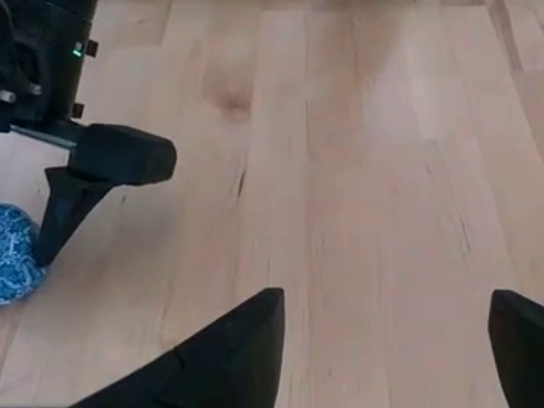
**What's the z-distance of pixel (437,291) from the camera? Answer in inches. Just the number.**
12.4

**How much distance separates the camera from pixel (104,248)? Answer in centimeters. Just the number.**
37.2

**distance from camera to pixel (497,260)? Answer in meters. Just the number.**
0.323

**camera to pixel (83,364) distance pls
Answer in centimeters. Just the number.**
32.1

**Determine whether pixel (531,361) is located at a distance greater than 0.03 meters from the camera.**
yep

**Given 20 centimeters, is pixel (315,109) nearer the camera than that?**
nope

